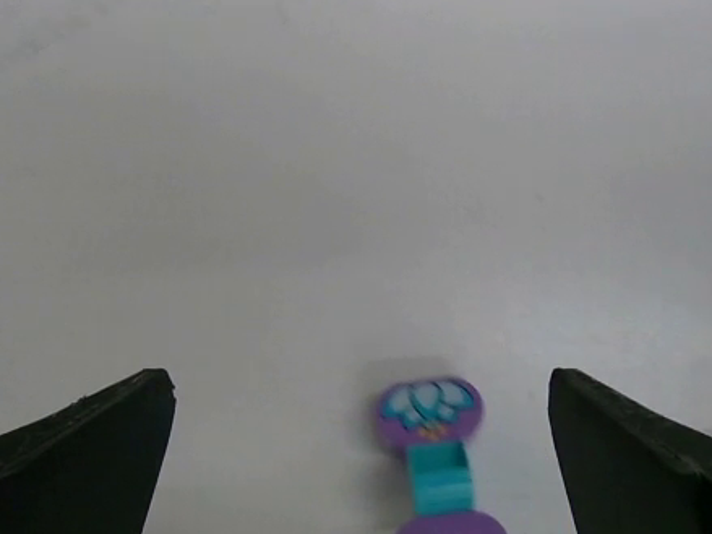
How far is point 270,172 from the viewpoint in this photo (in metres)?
0.432

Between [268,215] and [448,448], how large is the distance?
0.626 feet

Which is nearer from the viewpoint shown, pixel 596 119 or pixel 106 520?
pixel 106 520

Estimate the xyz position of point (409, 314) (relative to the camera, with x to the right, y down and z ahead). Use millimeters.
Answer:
(34, 30, 406)

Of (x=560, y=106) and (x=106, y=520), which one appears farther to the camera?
(x=560, y=106)

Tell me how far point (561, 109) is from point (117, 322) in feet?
1.072

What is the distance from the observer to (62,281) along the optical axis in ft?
1.379

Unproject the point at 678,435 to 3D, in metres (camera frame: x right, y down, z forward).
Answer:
(0.051, 0.026, 0.095)

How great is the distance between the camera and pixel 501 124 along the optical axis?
433 mm

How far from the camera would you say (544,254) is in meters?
0.411

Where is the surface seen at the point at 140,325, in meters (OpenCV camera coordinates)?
(-0.138, 0.038, 0.411)

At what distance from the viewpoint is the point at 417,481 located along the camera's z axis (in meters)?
0.323

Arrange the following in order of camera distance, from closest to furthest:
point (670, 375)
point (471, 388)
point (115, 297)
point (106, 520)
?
point (106, 520)
point (471, 388)
point (670, 375)
point (115, 297)

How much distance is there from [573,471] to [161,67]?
41.3cm

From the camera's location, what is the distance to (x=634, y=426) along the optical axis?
0.100 m

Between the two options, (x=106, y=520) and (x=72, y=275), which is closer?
(x=106, y=520)

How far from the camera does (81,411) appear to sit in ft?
0.379

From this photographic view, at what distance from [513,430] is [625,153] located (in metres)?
0.200

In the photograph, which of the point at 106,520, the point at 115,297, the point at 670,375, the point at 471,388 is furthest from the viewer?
the point at 115,297

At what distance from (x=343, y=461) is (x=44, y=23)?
368 millimetres

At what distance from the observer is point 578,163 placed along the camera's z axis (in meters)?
0.424

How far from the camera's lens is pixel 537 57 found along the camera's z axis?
0.443m

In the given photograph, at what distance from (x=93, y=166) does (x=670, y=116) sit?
392 mm
